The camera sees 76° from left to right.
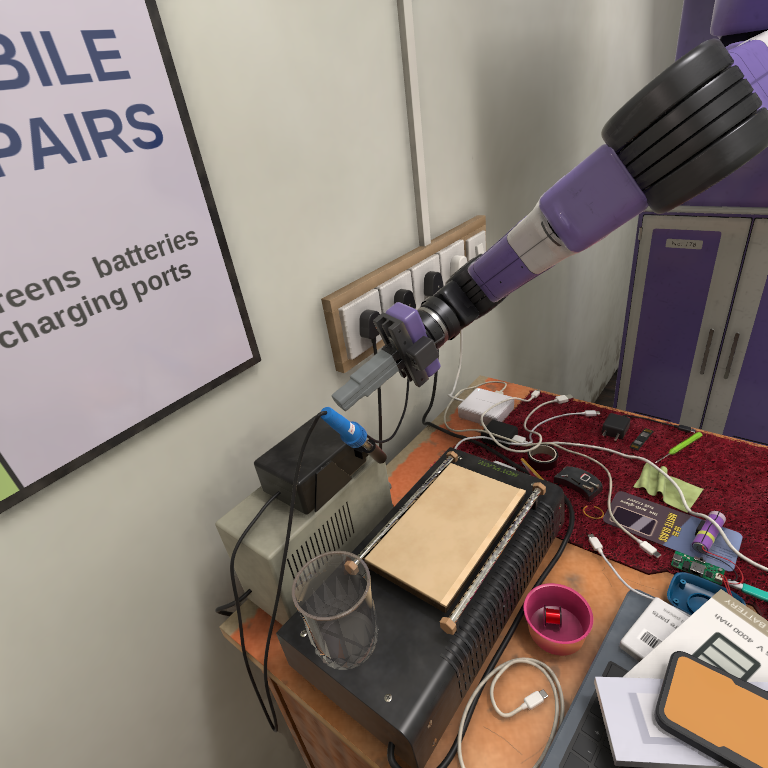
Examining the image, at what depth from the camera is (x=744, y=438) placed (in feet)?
4.531

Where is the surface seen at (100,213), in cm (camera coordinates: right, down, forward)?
(-25.6, -15.4, 44.4)

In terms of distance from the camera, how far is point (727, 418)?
1383mm

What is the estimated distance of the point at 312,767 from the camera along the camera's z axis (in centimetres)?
81.7

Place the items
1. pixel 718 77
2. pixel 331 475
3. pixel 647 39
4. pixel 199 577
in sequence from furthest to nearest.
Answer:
pixel 647 39
pixel 199 577
pixel 331 475
pixel 718 77

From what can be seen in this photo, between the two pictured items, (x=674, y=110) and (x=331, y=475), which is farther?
(x=331, y=475)

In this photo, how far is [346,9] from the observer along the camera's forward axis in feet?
2.036

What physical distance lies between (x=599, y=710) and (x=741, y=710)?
114 mm

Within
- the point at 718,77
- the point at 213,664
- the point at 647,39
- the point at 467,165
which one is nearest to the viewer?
the point at 718,77

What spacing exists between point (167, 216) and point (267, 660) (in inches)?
19.36

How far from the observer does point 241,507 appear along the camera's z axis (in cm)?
58.2

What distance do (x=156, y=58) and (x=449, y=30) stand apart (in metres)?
0.535

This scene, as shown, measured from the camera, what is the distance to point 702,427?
4.725 ft

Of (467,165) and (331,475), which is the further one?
(467,165)

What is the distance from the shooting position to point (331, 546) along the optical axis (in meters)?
0.593

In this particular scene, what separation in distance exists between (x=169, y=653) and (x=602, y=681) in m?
0.519

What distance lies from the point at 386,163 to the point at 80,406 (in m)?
0.538

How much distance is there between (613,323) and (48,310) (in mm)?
2117

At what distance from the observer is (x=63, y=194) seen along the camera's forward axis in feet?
1.372

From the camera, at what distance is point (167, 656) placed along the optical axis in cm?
63.6

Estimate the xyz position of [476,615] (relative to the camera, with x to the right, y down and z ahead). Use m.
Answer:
(0.096, 0.239, 0.508)

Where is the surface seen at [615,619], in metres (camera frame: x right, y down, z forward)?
(0.250, 0.255, 0.532)

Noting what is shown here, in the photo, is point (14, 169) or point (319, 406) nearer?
point (14, 169)
